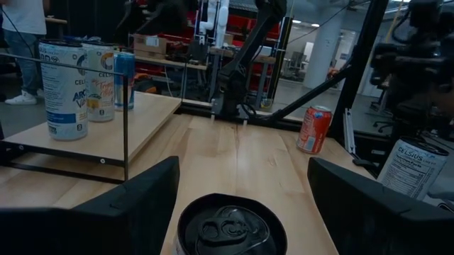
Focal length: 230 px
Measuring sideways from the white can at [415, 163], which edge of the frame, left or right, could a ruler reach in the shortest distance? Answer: Right.
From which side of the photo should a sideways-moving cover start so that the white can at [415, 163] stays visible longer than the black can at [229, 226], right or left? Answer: Left.
